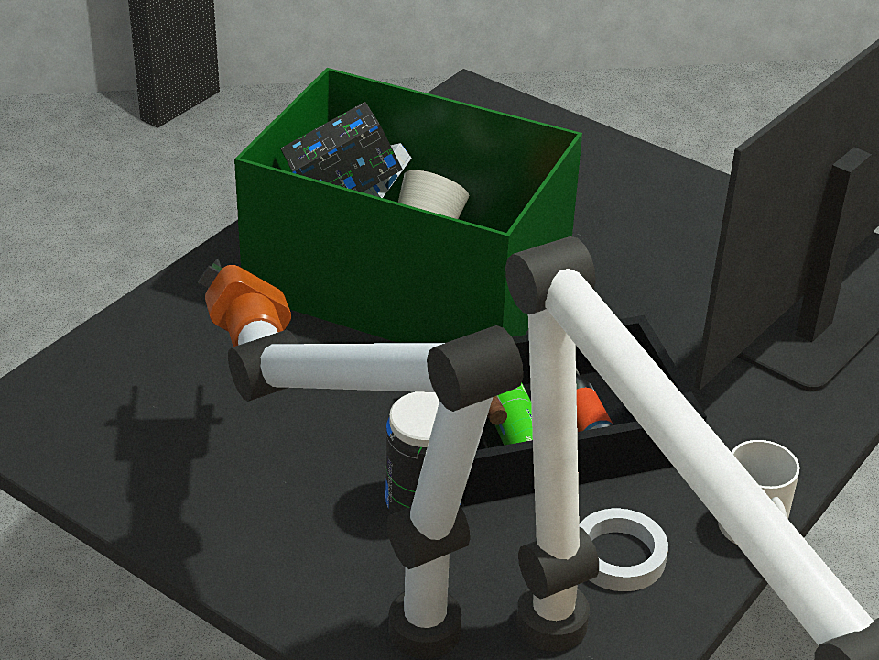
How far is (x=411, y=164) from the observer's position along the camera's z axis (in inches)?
90.02

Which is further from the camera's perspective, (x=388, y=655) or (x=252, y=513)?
(x=252, y=513)

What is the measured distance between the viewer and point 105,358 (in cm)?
209.6

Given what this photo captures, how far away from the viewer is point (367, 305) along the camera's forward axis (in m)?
2.12

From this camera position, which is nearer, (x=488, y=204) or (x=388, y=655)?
(x=388, y=655)

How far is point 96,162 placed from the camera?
3.81 meters

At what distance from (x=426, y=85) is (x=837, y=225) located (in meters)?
2.22

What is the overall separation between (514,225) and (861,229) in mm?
529

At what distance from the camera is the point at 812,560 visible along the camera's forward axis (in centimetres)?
127.9

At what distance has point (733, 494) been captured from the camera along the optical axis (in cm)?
132.7

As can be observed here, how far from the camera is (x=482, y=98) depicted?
262.7cm

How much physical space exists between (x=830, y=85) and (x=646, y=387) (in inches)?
24.92

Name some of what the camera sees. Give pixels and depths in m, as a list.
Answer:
- box (344, 151): 2.111 m
- monitor (798, 236): 2.009 m

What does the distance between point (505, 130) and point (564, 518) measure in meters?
0.71

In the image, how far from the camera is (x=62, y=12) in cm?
391.2

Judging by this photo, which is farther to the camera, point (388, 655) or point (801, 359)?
point (801, 359)

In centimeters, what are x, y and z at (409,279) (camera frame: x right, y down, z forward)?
(-3.8, -6.5, 206.4)

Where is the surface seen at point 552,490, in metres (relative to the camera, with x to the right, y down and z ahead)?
(0.114, 0.162, 1.633)
